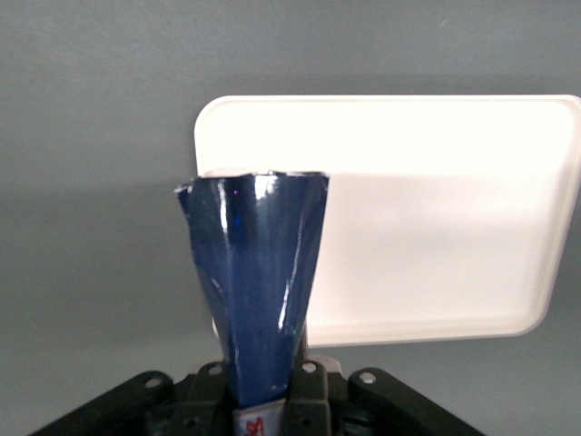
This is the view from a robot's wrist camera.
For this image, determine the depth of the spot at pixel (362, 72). Close to 26.4 centimeters.
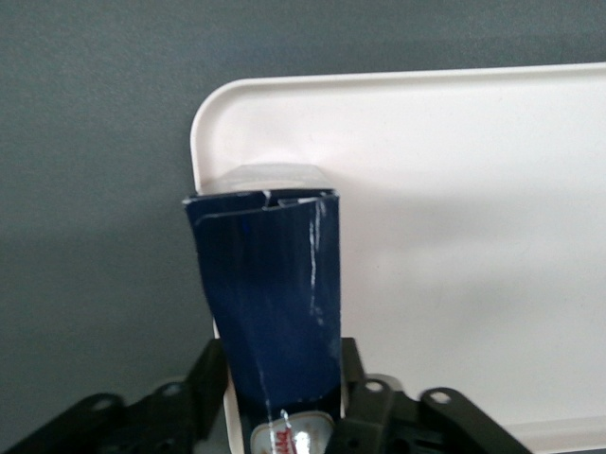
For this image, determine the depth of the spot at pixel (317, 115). Close to 18.5 centimeters.
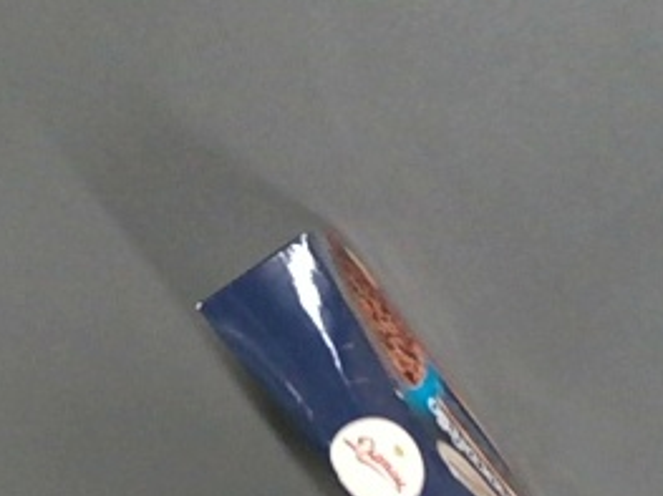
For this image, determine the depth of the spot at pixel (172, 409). Close to 43.8 centimeters.
